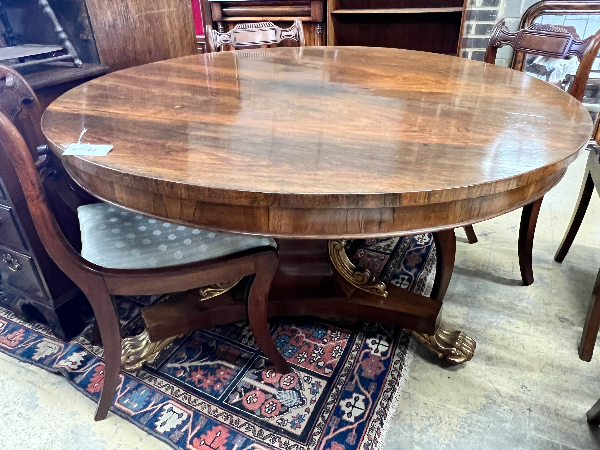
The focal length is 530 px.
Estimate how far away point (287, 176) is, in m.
0.94
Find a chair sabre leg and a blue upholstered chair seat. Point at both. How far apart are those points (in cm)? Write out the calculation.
Chair sabre leg: at (108, 345), depth ≈ 128.2 cm
Blue upholstered chair seat: at (151, 240), depth ≈ 129.7 cm
Difference across the image ≈ 27.3 cm
Depth difference = 129.7 − 128.2 = 1.5 cm
Total distance = √(difference across the image² + depth difference²) = √(27.3² + 1.5²) = 27.3 cm
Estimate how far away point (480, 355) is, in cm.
154.5
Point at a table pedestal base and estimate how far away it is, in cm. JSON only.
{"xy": [324, 300], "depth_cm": 157.4}
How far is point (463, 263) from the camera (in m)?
1.95
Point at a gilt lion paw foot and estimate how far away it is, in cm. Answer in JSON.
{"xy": [449, 344], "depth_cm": 150.7}
